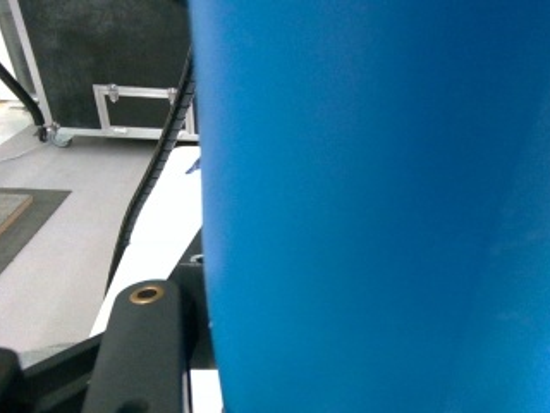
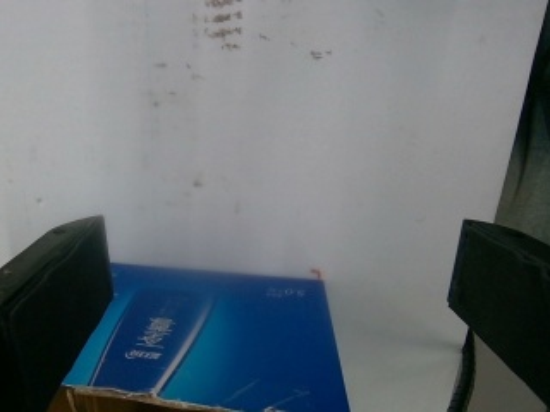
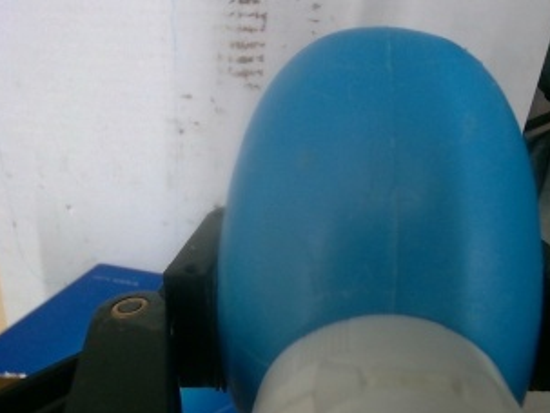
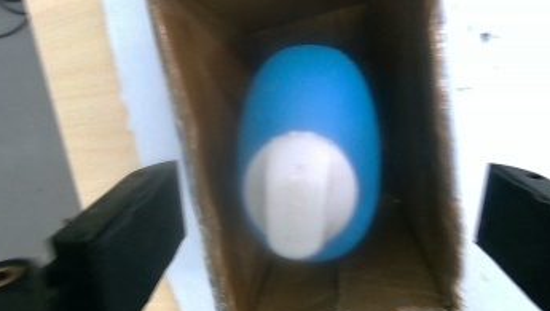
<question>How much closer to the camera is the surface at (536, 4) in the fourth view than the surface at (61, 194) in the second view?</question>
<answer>8.7 centimetres.</answer>
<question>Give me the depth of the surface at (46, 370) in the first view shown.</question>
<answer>Around 7.4 centimetres.</answer>
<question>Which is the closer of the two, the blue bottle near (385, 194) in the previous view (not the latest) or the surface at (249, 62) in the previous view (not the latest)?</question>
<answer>The blue bottle near (385, 194) in the previous view (not the latest).</answer>
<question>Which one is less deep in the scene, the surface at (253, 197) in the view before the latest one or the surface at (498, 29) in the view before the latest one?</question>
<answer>The surface at (253, 197) in the view before the latest one.</answer>
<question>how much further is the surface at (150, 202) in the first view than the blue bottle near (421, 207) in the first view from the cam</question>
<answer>Around 39.2 centimetres.</answer>
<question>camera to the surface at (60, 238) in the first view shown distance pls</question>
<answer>Around 152.7 centimetres.</answer>
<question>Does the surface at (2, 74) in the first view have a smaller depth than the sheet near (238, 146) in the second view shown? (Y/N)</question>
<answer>N.</answer>
